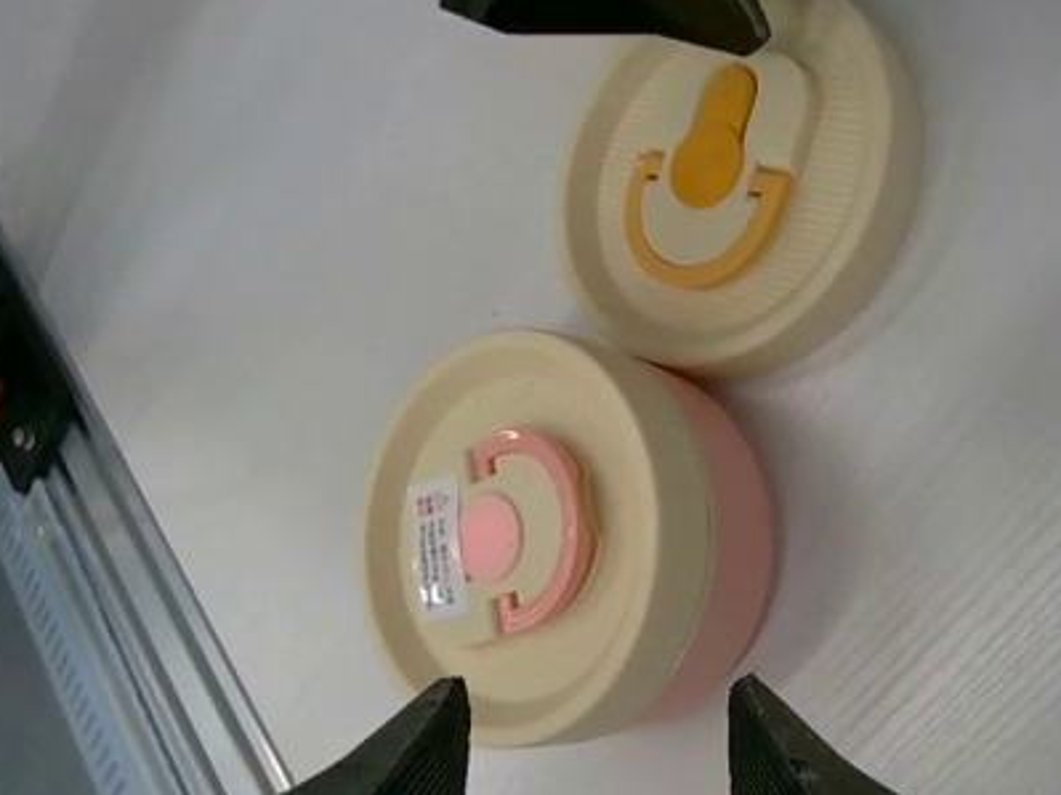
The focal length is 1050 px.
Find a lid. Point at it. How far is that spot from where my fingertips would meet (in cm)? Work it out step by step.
Where the fingertips would meet: pixel (593, 698), depth: about 14.9 cm
Lid: pixel (740, 187), depth: about 29.1 cm
Ahead = object depth - fingertip depth = 29.1 - 14.9 = 14.2 cm
Right of the fingertips: about 3.8 cm
Down from the fingertips: about -12.3 cm
Straight-line distance = sqrt(ahead^2 + right^2 + down^2) = sqrt(14.2^2 + 3.8^2 + (-12.3)^2) = 19.2 cm
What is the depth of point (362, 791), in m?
0.100
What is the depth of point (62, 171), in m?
0.592
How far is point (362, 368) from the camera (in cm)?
41.8
